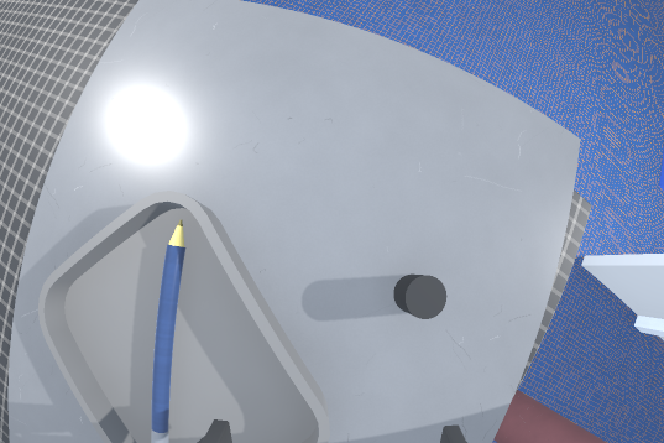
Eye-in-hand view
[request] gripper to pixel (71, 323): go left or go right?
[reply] It's left for pixel (71, 323).
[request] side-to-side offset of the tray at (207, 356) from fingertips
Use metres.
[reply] For the tray at (207, 356): 0.058 m to the left.
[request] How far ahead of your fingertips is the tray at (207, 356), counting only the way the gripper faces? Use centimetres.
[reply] About 2.2 cm.
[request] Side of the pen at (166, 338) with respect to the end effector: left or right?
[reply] The pen at (166, 338)? left.
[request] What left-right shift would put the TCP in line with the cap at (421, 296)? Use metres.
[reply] Something like 0.033 m to the right.
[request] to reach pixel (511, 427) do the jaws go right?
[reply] Yes
